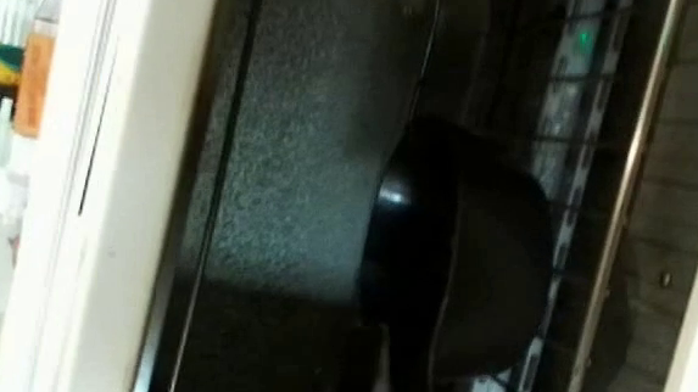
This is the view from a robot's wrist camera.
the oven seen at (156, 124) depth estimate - 21 centimeters.
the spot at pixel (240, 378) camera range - 45 centimeters.
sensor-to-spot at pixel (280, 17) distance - 44 centimeters.
